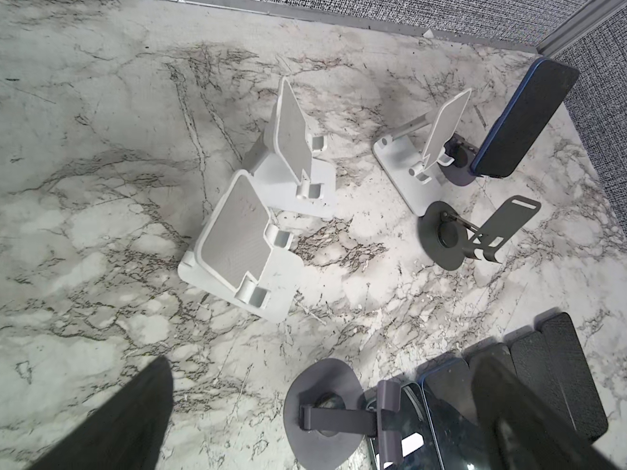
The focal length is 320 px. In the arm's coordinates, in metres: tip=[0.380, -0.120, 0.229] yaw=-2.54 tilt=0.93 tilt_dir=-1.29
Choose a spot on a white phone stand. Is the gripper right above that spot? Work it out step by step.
White phone stand: pixel (240, 264)
Where the gripper would land: (221, 350)
Gap right in the picture ≈ -0.002 m
Gap up in the picture ≈ 0.057 m
Picture right, in the arm's axes = (cos(yaw), sin(yaw)) = (cos(-2.54), sin(-2.54)) = (-0.824, -0.566)
Picture up, in the arm's axes = (-sin(yaw), cos(yaw)) = (0.566, -0.824)
Move = gap right · picture right + gap up · picture up = -0.002 · (-0.824, -0.566) + 0.057 · (0.566, -0.824) = (0.034, -0.046) m
Target = tip + move = (0.380, -0.120) + (0.034, -0.046) = (0.414, -0.166) m
Length of the move = √(0.034² + (-0.046)²) = 0.057 m
Lined up (within 0.02 m)? 0.057 ≥ 0.02, so no
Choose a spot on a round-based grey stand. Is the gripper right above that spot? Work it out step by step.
Round-based grey stand: pixel (329, 380)
Where the gripper would land: (221, 350)
Gap right in the picture ≈ 0.106 m
Gap up in the picture ≈ -0.026 m
Picture right, in the arm's axes = (cos(yaw), sin(yaw)) = (cos(-2.54), sin(-2.54)) = (-0.824, -0.566)
Picture up, in the arm's axes = (-sin(yaw), cos(yaw)) = (0.566, -0.824)
Move = gap right · picture right + gap up · picture up = 0.106 · (-0.824, -0.566) + (-0.026) · (0.566, -0.824) = (-0.102, -0.039) m
Target = tip + move = (0.380, -0.120) + (-0.102, -0.039) = (0.278, -0.159) m
Length of the move = √((-0.102)² + (-0.039)²) = 0.109 m
Lined up (within 0.02 m)? 0.109 ≥ 0.02, so no
